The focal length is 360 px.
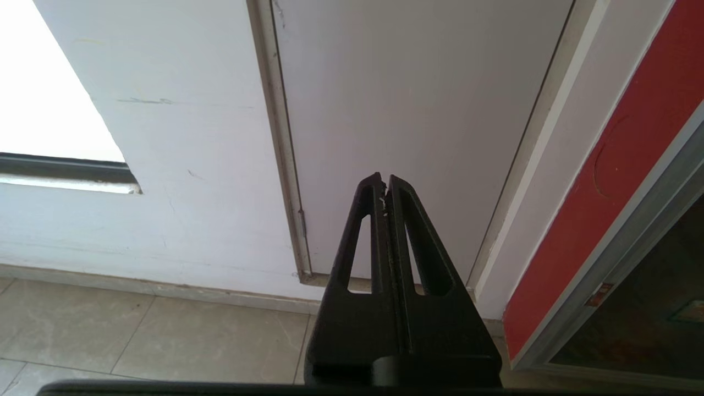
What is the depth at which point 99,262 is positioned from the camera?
4.076 ft

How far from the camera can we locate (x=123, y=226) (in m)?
1.08

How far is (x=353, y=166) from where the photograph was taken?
0.84 metres

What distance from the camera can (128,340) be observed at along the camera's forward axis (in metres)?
1.21

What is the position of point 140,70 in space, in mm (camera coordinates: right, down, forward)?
(-412, -257, 706)

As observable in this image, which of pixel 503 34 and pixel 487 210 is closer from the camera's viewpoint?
pixel 503 34

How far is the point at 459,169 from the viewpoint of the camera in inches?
31.73

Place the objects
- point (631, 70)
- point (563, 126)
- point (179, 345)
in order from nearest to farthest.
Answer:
point (631, 70), point (563, 126), point (179, 345)

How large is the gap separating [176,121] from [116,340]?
0.88 meters

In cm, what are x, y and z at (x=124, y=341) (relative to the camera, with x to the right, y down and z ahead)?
(-76.1, 47.4, 120.8)

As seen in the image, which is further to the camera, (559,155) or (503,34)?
(559,155)

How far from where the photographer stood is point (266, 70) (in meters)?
0.69

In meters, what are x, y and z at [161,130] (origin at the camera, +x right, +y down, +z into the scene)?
(-0.420, -0.159, 0.802)

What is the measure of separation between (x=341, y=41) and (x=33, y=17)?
627 mm

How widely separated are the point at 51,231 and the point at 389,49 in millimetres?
1205

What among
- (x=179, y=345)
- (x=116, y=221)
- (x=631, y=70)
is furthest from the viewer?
(x=179, y=345)

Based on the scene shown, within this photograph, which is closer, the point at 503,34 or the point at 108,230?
the point at 503,34

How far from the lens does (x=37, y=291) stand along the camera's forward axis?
1.35 metres

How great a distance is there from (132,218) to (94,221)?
143 millimetres

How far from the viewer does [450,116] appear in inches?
28.33

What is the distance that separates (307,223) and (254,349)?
0.50 metres

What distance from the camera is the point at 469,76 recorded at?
65.9 cm

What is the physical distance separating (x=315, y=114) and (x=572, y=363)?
0.91 metres
